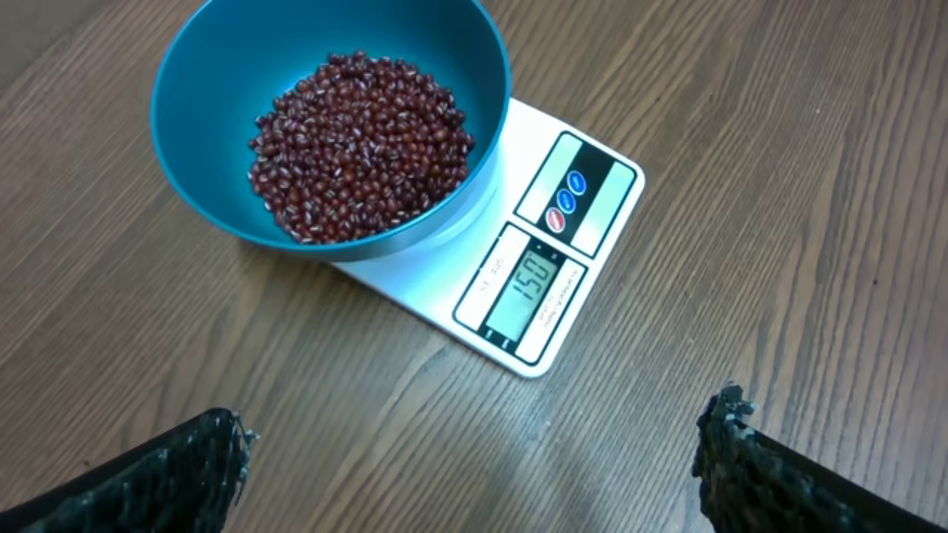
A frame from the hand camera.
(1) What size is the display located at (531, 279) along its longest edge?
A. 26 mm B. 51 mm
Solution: B.
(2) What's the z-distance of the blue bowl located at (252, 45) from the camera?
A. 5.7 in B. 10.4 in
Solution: B.
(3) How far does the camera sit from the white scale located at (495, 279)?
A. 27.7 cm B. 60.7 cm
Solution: A.
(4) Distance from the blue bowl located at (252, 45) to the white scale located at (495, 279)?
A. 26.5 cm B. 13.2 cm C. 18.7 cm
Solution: C.
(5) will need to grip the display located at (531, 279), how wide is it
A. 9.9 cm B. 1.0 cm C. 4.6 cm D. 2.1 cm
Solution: D.
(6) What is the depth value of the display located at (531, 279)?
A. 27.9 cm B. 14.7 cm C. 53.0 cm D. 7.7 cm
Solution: A.
